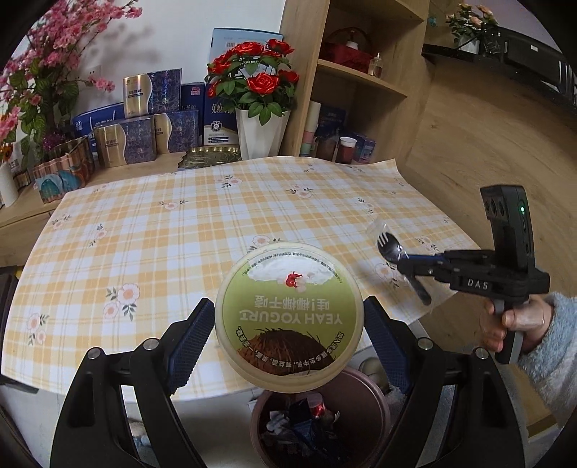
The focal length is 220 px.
3D distance between the spot at pixel (388, 199) and the spot at pixel (328, 329) (cm): 61
camera depth of the spot at pixel (388, 199) (cm): 61
larger camera distance the spot at pixel (449, 180) or the spot at pixel (205, 349): spot at pixel (449, 180)
sensor-to-spot at pixel (335, 91) distance (cm): 85
the spot at pixel (378, 89) vs the spot at pixel (328, 329) farther: spot at pixel (378, 89)
measured distance the spot at pixel (449, 180) to the spot at pixel (195, 299) (cm): 89
